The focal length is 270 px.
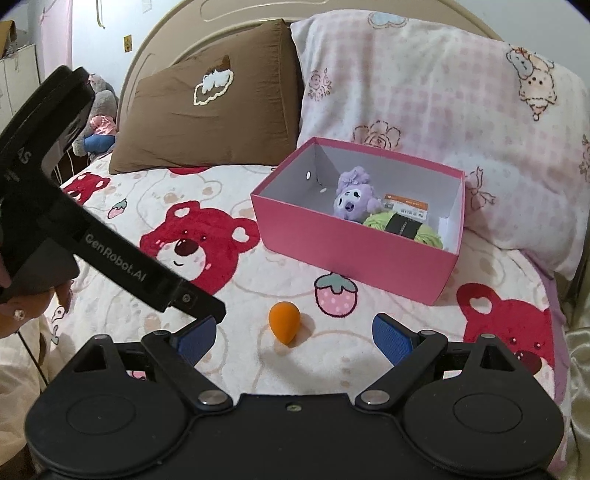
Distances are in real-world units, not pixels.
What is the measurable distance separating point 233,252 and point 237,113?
33.9cm

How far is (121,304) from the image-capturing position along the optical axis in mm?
373

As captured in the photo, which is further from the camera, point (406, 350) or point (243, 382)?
point (243, 382)

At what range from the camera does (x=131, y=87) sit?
32.64 inches

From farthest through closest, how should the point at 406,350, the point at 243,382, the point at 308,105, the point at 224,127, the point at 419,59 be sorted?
the point at 224,127 → the point at 308,105 → the point at 419,59 → the point at 243,382 → the point at 406,350

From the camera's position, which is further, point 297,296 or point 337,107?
point 337,107

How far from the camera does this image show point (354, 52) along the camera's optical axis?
0.40 meters

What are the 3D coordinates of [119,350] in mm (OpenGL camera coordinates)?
(-60, -32, -77)

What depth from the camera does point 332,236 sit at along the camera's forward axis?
344mm

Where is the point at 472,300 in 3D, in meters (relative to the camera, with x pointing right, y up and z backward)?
(0.257, -0.063, -0.330)

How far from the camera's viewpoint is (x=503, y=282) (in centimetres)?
33.9

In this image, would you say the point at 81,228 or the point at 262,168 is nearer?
the point at 81,228

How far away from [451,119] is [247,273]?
0.43 m

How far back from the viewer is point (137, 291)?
12.4 cm

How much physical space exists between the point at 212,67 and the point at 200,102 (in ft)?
0.32

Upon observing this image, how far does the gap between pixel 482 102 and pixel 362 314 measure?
0.40m

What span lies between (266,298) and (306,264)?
0.273 ft

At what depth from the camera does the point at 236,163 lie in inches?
24.60

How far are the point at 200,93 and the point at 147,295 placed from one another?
2.130ft

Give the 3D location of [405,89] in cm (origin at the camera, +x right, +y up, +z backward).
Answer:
(19.8, 29.5, -39.3)

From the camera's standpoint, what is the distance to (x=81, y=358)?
0.07m

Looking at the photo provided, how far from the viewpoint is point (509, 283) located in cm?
33.5

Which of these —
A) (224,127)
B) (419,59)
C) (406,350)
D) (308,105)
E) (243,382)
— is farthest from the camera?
(224,127)
